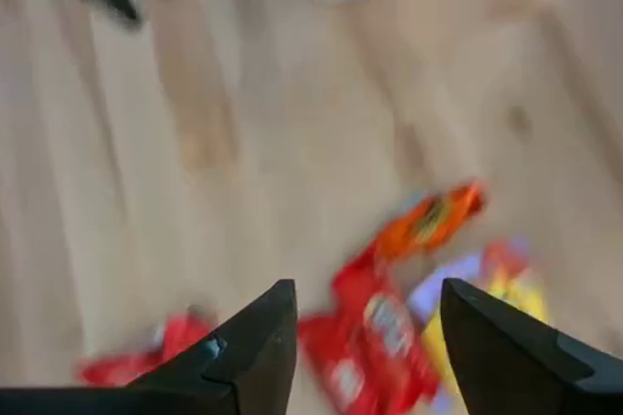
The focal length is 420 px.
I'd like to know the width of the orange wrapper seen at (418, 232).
About 26 millimetres across.
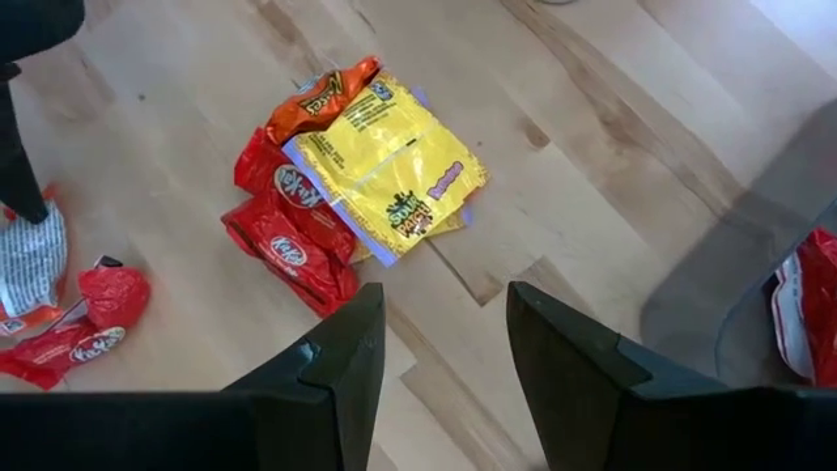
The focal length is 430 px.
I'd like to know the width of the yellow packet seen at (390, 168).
About 72 millimetres across.
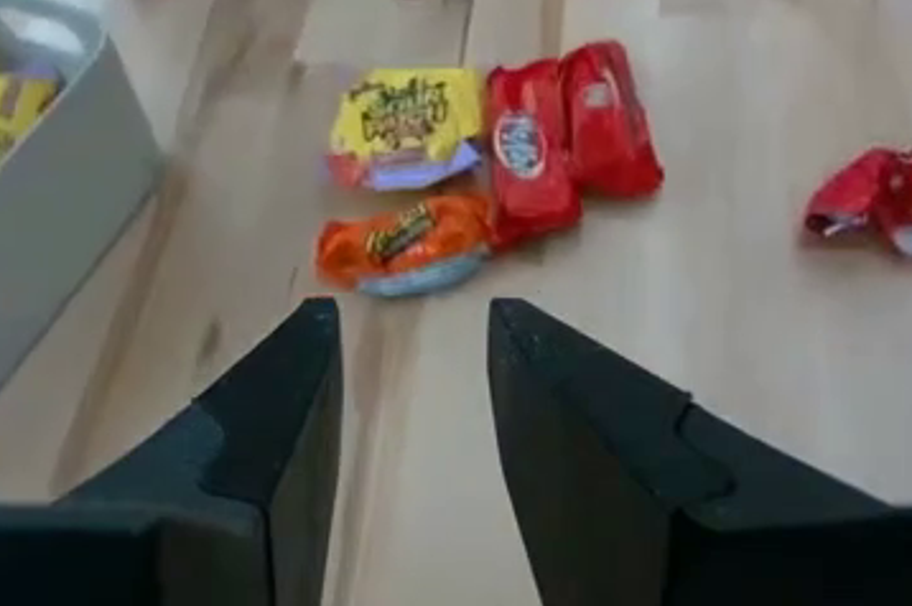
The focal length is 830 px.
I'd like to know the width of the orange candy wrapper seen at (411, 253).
About 32 millimetres across.
